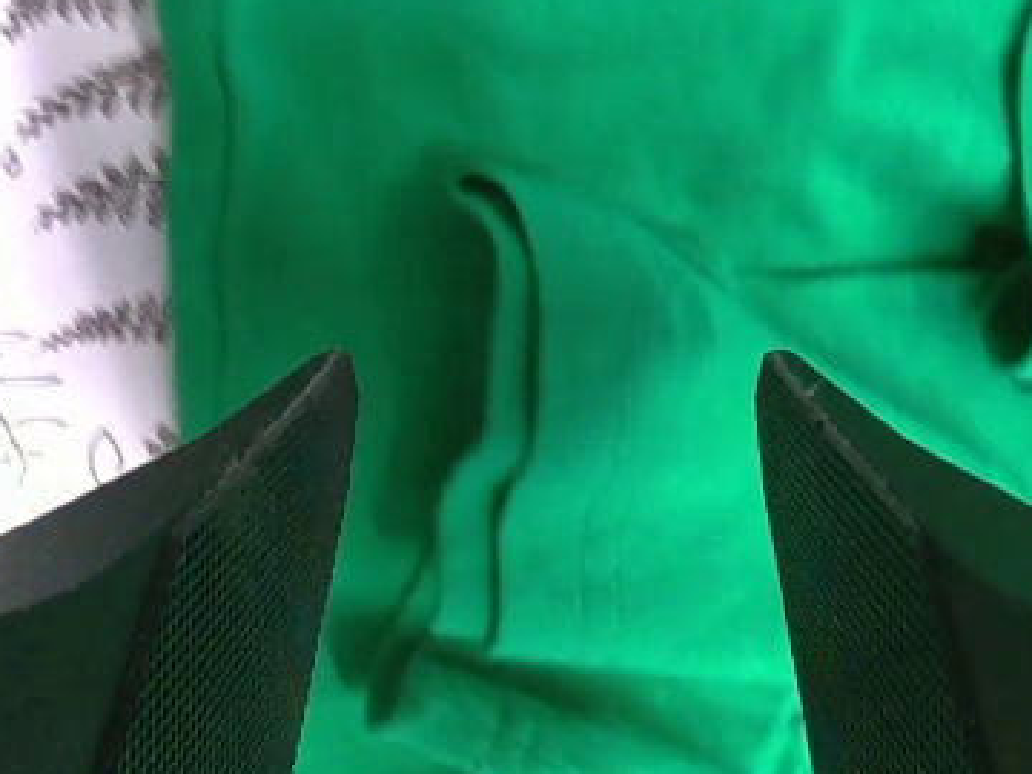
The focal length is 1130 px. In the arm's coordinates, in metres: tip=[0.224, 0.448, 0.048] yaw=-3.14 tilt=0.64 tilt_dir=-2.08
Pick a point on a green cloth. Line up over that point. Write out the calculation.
Green cloth: pixel (634, 35)
Going straight down, the gripper lands at: (529, 343)
Error right in the image ≈ 0.021 m
Error up in the image ≈ 0.040 m
Image right, in the arm's axes = (cos(yaw), sin(yaw)) = (cos(-3.14), sin(-3.14)) = (-1.000, -0.002)
Image up, in the arm's axes = (-sin(yaw), cos(yaw)) = (0.002, -1.000)
Move = error right · image right + error up · image up = 0.021 · (-1.000, -0.002) + 0.040 · (0.002, -1.000) = (-0.021, -0.040) m
New position = tip + move = (0.224, 0.448) + (-0.021, -0.040) = (0.203, 0.408) m
Distance to move = √((-0.021)² + (-0.040)²) = 0.045 m
Lined up before moving (within 0.02 m)? 0.045 ≥ 0.02, so no
